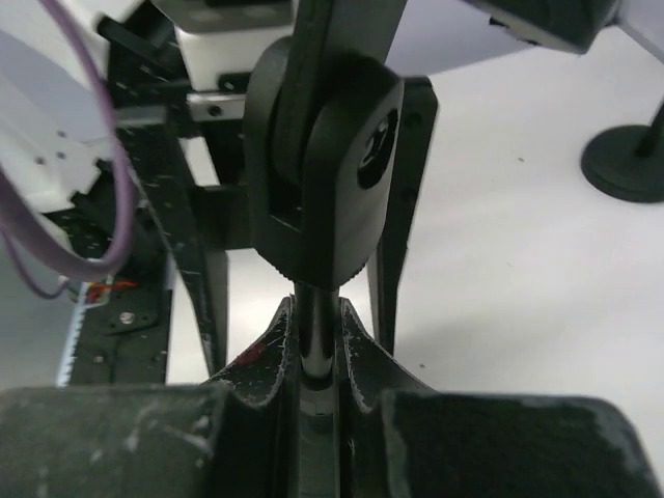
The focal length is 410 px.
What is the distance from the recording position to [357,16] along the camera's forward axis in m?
0.071

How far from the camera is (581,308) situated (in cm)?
38.6

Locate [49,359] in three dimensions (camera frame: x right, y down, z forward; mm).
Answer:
(-329, 125, 468)

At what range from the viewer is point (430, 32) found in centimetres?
65.3

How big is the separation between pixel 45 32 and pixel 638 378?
0.501 meters

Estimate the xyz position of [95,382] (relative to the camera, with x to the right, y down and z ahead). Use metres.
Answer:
(-0.255, 0.141, 0.435)

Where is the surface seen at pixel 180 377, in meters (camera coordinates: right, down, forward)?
(-0.161, 0.132, 0.428)

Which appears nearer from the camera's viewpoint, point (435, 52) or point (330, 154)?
point (330, 154)

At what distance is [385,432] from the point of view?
0.032 metres

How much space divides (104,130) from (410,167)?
709mm

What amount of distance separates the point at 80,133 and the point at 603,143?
796 millimetres

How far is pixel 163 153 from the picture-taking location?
0.512ft

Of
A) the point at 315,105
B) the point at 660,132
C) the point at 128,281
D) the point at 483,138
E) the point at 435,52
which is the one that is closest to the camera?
the point at 315,105

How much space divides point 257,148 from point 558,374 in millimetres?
375

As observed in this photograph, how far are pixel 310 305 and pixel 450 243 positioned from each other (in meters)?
0.377

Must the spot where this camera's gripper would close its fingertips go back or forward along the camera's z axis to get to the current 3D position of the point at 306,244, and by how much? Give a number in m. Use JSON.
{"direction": "back", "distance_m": 0.062}

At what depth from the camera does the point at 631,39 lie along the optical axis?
1.964 ft

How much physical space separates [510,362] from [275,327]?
32.7 centimetres

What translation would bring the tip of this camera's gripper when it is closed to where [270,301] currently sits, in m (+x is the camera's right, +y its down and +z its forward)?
(-0.066, 0.035, 0.312)

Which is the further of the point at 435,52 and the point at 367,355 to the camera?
the point at 435,52

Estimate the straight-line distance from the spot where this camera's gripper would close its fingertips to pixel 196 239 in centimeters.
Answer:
6.5

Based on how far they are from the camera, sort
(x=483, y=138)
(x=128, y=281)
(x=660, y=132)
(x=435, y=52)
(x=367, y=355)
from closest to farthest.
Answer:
1. (x=367, y=355)
2. (x=660, y=132)
3. (x=128, y=281)
4. (x=483, y=138)
5. (x=435, y=52)

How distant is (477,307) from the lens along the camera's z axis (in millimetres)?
408

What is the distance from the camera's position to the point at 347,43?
0.072 m

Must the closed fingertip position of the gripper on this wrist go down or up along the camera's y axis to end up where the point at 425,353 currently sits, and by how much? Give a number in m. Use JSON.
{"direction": "down", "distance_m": 0.077}

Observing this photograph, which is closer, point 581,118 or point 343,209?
point 343,209

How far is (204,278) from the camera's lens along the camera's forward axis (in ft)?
0.585
